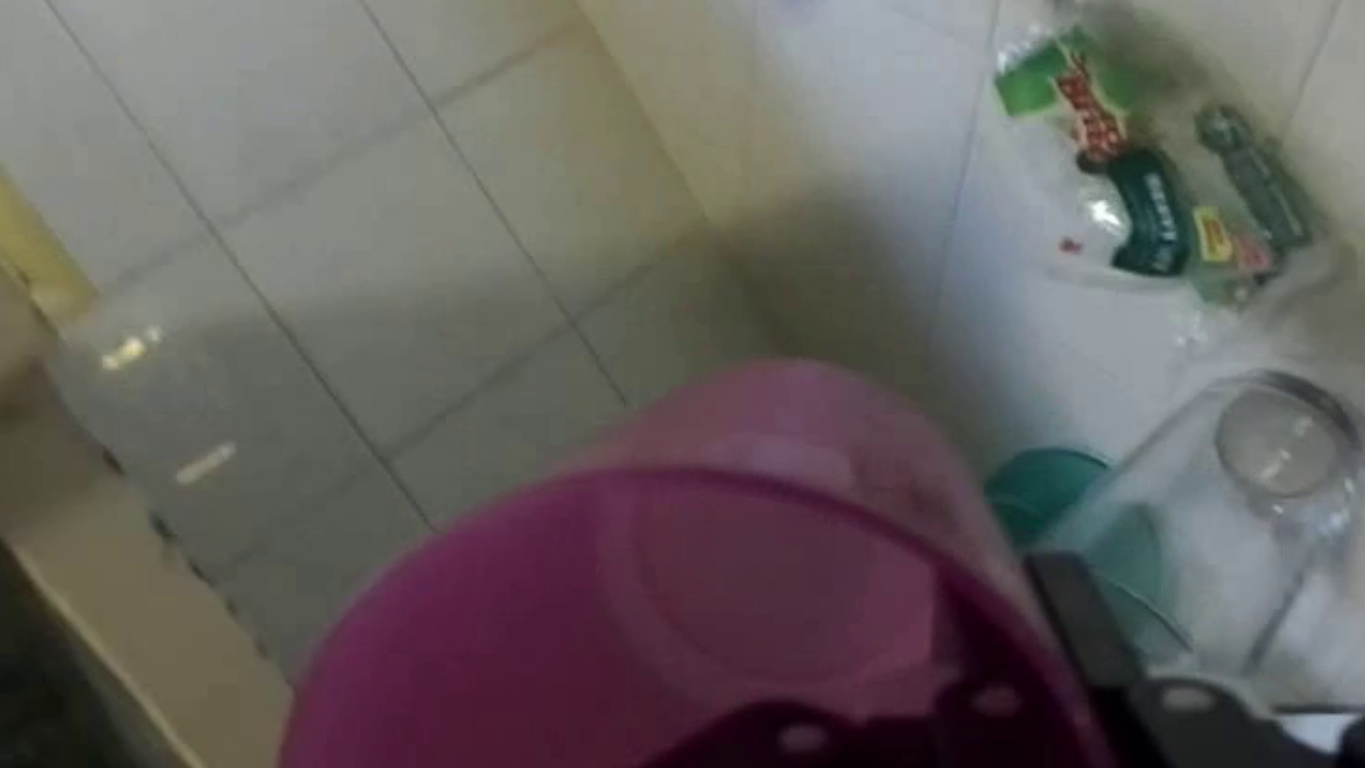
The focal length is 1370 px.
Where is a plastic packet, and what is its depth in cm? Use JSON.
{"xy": [1164, 178], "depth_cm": 44.5}
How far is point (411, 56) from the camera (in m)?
0.59
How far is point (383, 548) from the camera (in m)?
0.60
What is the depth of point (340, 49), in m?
0.57
